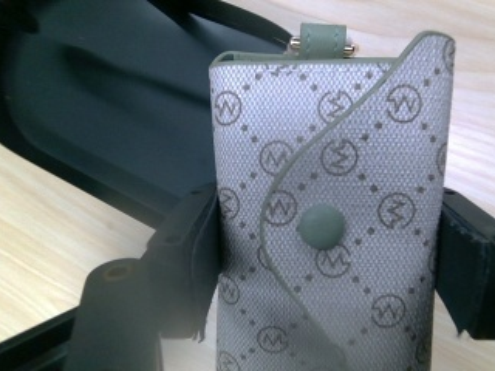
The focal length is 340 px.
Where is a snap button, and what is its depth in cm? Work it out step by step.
Location: (333, 224)
Edges: (297, 227), (344, 227)
Size in pixels = 344 - 297 = 47 px
Actual size ≈ 1.1 cm
Distance = focal length × actual size / size in pixels = 340 × 1.1 / 47 = 8.0 cm
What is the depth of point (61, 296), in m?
0.27
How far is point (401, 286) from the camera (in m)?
0.08
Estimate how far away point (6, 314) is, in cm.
28.2
